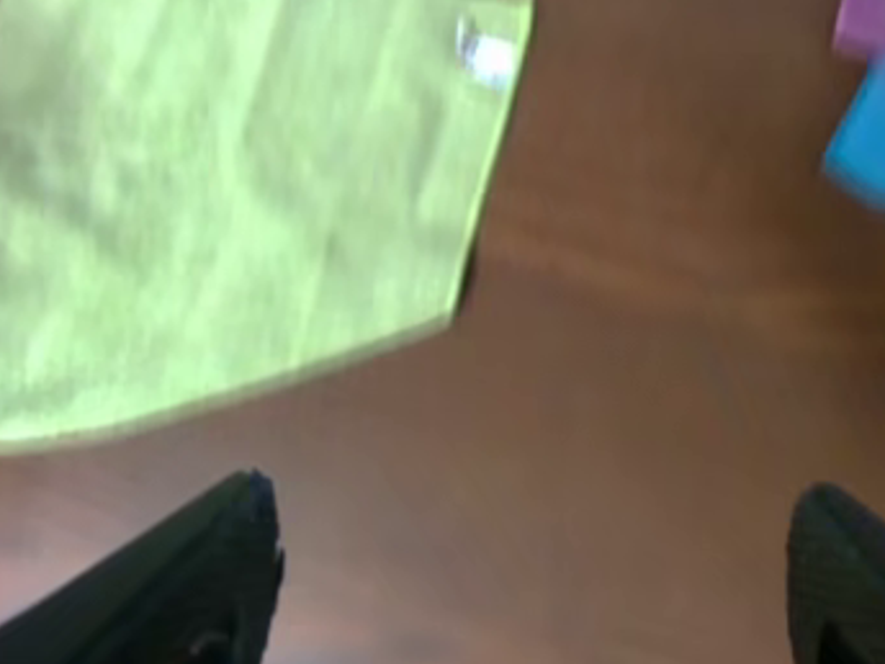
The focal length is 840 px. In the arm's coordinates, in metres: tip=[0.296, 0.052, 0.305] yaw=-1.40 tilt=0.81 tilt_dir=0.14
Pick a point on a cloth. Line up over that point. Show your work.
Cloth: pixel (168, 230)
Going straight down, the gripper lands at: (509, 566)
Offset right in the picture ≈ -0.179 m
Offset up in the picture ≈ 0.160 m
Picture right, in the arm's axes = (cos(yaw), sin(yaw)) = (cos(-1.40), sin(-1.40)) = (0.170, -0.985)
Picture up, in the arm's axes = (-sin(yaw), cos(yaw)) = (0.985, 0.170)
Move = offset right × picture right + offset up × picture up = -0.179 × (0.170, -0.985) + 0.160 × (0.985, 0.170) = (0.127, 0.204) m
New position = tip + move = (0.296, 0.052) + (0.127, 0.204) = (0.423, 0.256) m
Distance to move = √(0.127² + 0.204²) = 0.240 m
Lined up before moving (within 0.02 m)? 0.240 ≥ 0.02, so no
